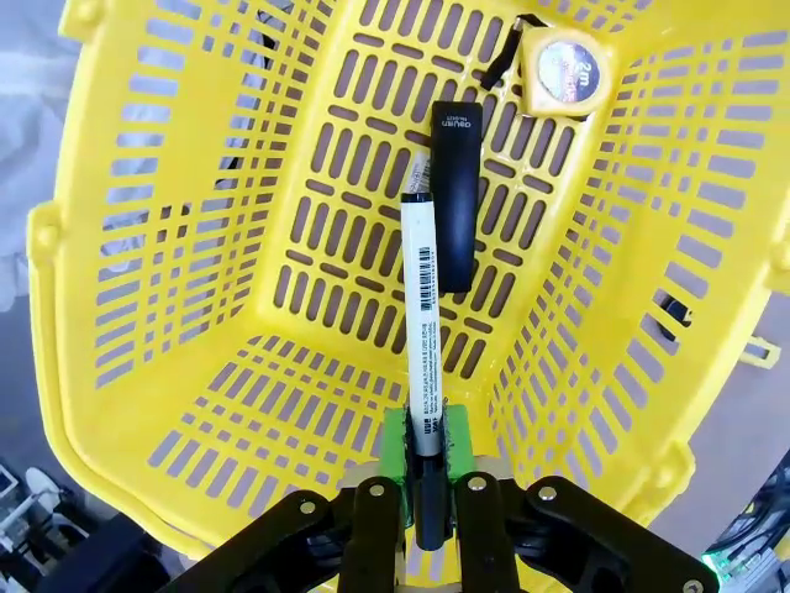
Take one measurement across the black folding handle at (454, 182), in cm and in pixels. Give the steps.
True size ≈ 11.0 cm
Endpoints: (450, 293), (458, 102)
Size in pixels = sqrt((458 - 450)^2 + (293 - 102)^2) = 191 px
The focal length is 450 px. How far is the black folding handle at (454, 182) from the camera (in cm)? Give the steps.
Distance = focal length * true size / size in pixels = 450 * 11.0 / 191 = 25.9 cm
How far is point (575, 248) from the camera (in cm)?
25.2
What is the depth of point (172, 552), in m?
1.844
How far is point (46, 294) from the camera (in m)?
0.141
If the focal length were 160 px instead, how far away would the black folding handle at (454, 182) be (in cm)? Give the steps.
Distance = focal length * true size / size in pixels = 160 * 11.0 / 191 = 9.2 cm
